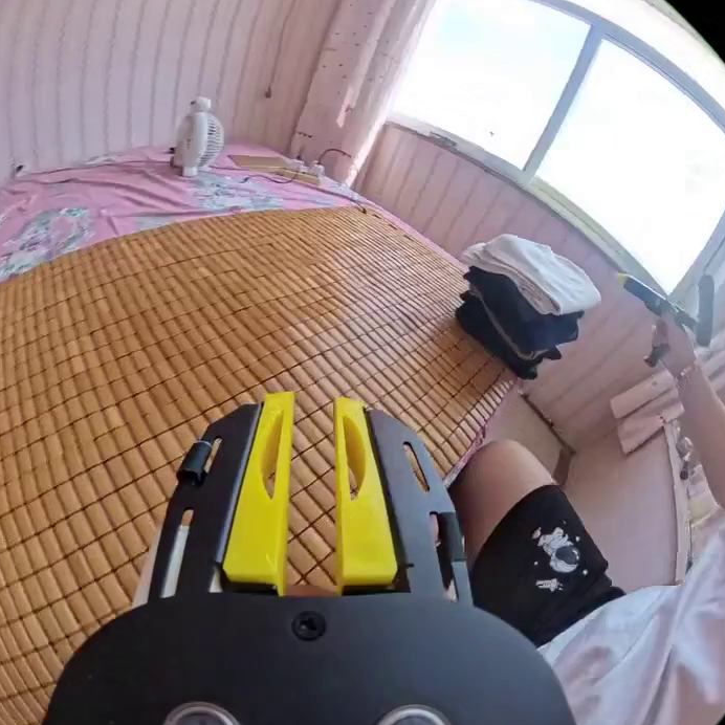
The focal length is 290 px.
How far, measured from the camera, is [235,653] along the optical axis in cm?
3.2

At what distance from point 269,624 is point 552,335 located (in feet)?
2.547

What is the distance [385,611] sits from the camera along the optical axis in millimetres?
45

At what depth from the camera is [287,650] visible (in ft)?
0.115

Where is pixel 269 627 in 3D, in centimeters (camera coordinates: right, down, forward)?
(-1.6, 4.9, 3.9)

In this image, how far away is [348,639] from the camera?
3.9cm

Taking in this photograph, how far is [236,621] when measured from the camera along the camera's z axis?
3.8 cm

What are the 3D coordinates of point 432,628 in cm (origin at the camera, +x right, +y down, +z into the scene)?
(1.6, 5.0, 4.2)

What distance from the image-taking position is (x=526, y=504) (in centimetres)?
38.3

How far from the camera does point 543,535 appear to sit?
0.330 m

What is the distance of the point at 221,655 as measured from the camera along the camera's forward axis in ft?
0.102

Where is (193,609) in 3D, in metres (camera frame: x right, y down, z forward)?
(-0.032, 0.048, 0.038)

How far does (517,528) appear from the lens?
355 millimetres

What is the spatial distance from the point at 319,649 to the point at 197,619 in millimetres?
24
